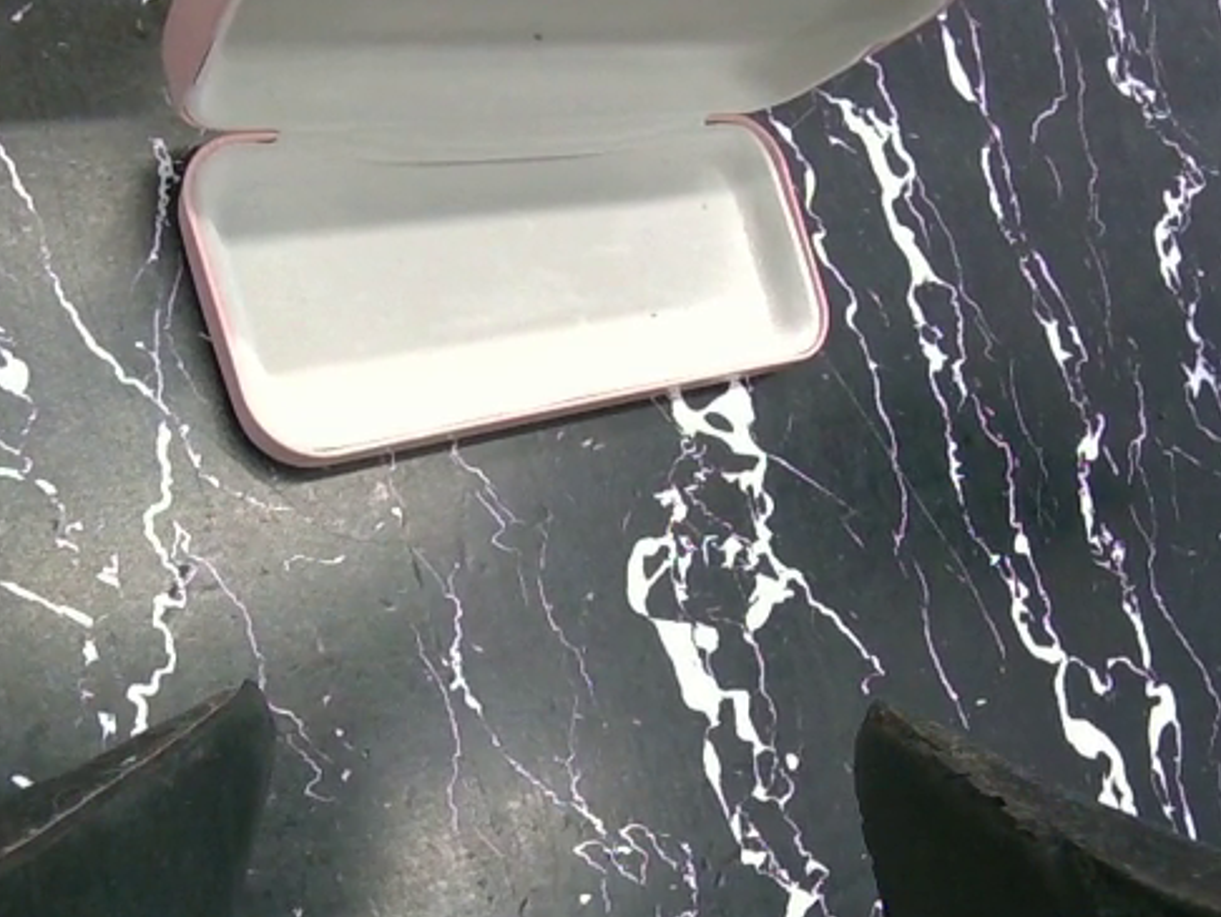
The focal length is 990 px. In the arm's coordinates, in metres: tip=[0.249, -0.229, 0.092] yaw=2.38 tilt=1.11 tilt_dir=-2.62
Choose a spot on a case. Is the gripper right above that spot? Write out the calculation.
Case: at (483, 204)
Where the gripper would land: (386, 728)
Gap right in the image ≈ 0.019 m
Gap up in the image ≈ 0.127 m
Image right, in the arm's axes = (cos(yaw), sin(yaw)) = (cos(2.38), sin(2.38)) = (-0.724, 0.690)
Image up, in the arm's axes = (-sin(yaw), cos(yaw)) = (-0.690, -0.724)
Move = gap right × image right + gap up × image up = 0.019 × (-0.724, 0.690) + 0.127 × (-0.690, -0.724) = (-0.101, -0.079) m
New position = tip + move = (0.249, -0.229) + (-0.101, -0.079) = (0.148, -0.308) m
Length of the move = √((-0.101)² + (-0.079)²) = 0.128 m
Lined up (within 0.02 m)? 0.128 ≥ 0.02, so no
